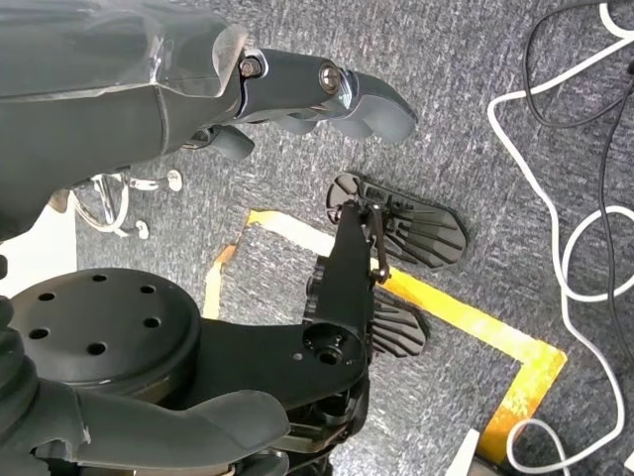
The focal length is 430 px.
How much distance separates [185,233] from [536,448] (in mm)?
807

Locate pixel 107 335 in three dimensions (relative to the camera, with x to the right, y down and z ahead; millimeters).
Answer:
(-114, 53, 227)

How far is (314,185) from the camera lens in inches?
30.16

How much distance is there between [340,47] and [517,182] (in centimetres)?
33.2

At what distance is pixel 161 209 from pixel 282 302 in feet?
1.296

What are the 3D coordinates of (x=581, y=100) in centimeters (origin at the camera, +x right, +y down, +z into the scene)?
(31.4, -16.3, 52.0)

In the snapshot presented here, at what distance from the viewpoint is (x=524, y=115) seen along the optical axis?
1.821ft

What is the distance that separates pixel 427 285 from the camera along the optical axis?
699 mm

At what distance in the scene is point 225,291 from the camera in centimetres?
98.9

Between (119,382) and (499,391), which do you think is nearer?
(119,382)

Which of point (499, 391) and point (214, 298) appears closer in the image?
point (499, 391)

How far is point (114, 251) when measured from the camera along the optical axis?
120.8cm

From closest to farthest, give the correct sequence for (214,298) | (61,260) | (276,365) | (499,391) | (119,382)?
(119,382) → (276,365) → (499,391) → (214,298) → (61,260)

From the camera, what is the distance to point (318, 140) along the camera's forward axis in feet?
2.415

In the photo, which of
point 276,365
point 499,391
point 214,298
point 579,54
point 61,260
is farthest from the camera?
point 61,260

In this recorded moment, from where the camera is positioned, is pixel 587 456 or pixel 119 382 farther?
pixel 587 456

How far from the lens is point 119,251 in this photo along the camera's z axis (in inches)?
47.03

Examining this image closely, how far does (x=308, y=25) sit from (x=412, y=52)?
0.184 metres

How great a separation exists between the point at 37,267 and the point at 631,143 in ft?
4.738

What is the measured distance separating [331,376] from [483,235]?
0.406 meters

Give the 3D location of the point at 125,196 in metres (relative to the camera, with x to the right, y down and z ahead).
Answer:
(-0.465, -0.100, 1.016)

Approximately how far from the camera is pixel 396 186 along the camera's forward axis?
0.679 m

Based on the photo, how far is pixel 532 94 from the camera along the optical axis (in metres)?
0.544
